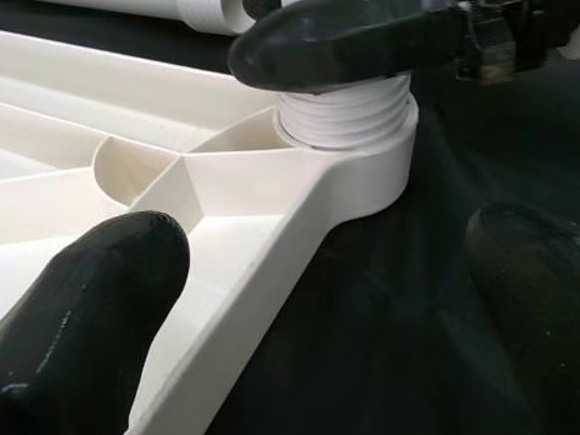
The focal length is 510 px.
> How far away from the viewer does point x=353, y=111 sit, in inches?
6.4 inches
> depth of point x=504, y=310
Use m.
0.085 meters
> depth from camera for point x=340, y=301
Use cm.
17.3 centimeters
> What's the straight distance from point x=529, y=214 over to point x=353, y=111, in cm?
8.4 centimeters
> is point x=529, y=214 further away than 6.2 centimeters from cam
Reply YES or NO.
YES
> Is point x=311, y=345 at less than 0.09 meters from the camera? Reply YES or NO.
NO
